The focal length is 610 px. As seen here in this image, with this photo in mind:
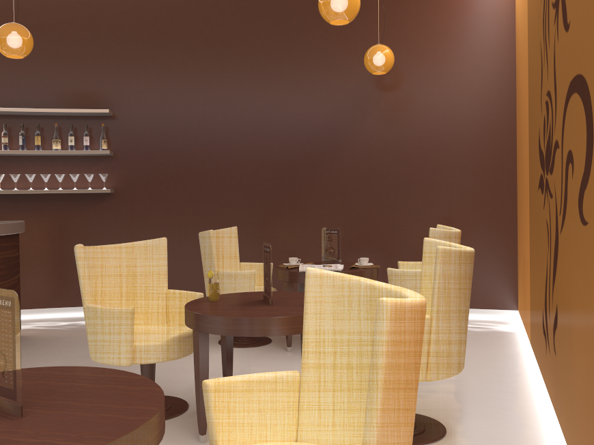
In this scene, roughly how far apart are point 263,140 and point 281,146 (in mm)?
210

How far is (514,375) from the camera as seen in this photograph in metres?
4.29

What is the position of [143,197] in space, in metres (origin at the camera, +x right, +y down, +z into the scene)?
(-1.73, -0.28, 6.82)

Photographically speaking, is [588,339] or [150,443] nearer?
[150,443]

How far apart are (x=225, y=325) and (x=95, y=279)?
113cm

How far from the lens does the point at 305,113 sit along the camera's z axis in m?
6.69

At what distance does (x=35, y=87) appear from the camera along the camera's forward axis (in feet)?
21.7

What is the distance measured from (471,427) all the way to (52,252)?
5.04m

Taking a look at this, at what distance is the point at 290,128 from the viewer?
672 centimetres

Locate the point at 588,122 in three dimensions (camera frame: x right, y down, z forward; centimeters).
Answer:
(104, -36, 217)

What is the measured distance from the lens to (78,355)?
16.3 feet

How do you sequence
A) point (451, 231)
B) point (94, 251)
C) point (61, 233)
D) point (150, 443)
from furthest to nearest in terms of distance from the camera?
1. point (61, 233)
2. point (451, 231)
3. point (94, 251)
4. point (150, 443)

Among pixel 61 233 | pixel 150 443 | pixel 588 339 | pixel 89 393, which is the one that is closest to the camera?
pixel 150 443

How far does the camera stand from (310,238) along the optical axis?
265 inches

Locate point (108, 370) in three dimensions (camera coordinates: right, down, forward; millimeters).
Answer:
(-633, 499, 2035)

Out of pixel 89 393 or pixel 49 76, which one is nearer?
pixel 89 393

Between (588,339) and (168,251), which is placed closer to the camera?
(588,339)

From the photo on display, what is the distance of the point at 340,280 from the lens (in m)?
1.97

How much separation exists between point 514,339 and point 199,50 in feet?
14.6

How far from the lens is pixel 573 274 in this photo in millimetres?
2579

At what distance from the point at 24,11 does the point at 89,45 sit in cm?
76

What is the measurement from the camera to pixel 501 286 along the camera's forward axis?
6276 millimetres

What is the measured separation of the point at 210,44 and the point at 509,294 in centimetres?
421
